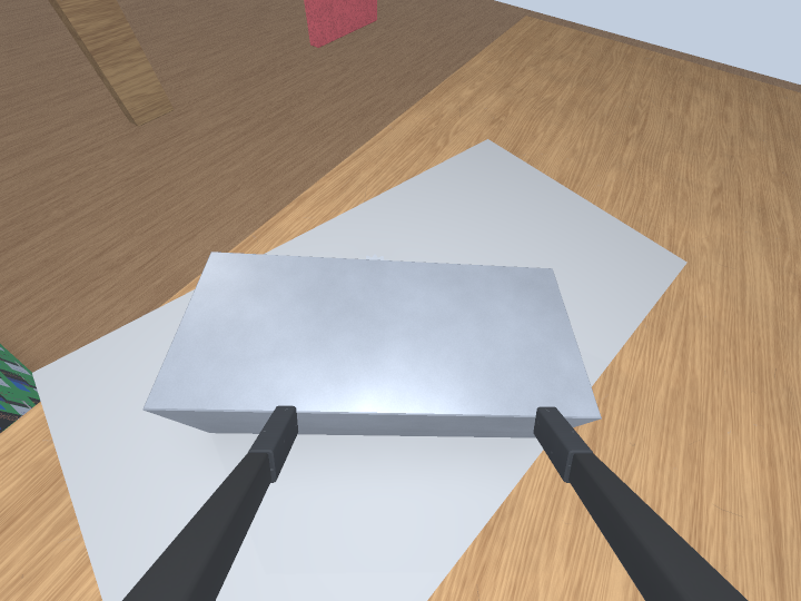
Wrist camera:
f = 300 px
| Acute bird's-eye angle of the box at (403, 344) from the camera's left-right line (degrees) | 0 |
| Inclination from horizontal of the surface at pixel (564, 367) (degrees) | 0 |
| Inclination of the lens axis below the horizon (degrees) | 58 |
